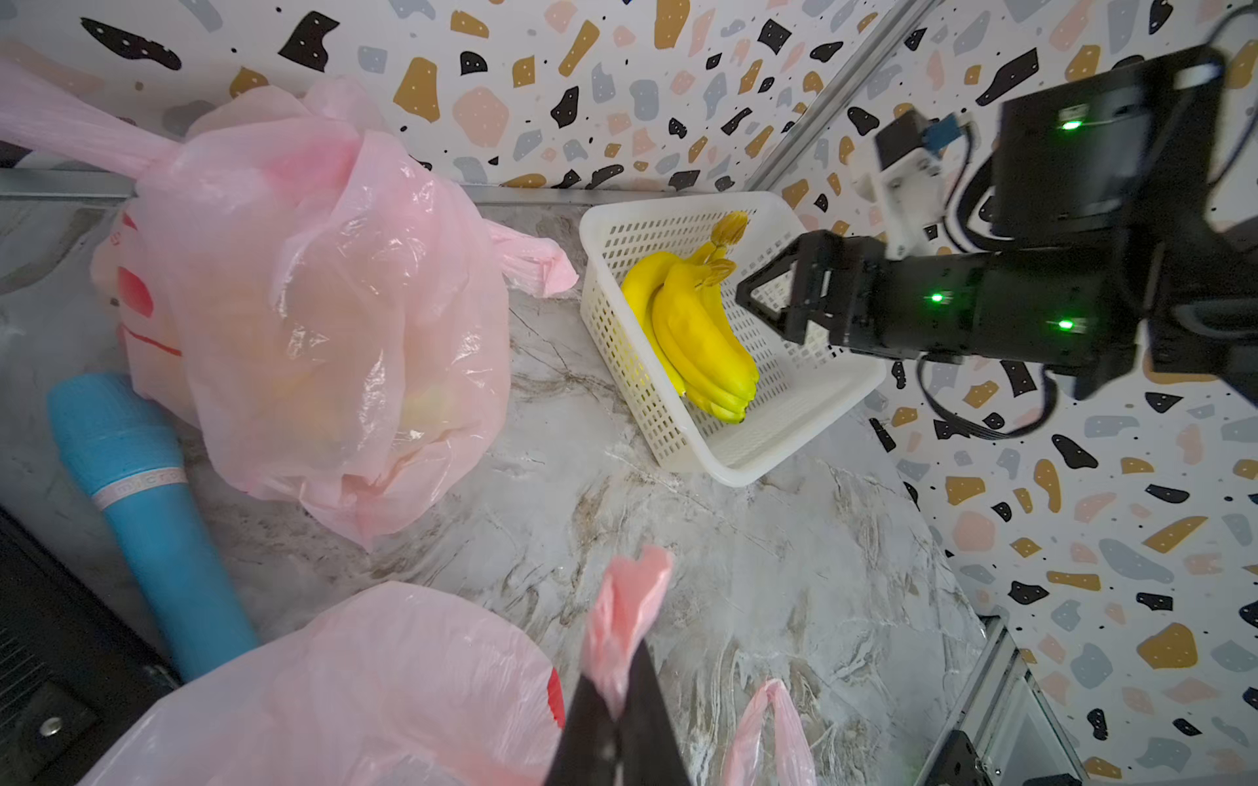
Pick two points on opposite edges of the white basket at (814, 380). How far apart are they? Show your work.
Physical span ≈ 26.3 cm
Opposite edges: (644, 200), (794, 451)
Apparent span = √((794 - 644)² + (451 - 200)²) = 292 px
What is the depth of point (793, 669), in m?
0.438
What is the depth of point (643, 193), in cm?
63.2
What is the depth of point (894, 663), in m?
0.507
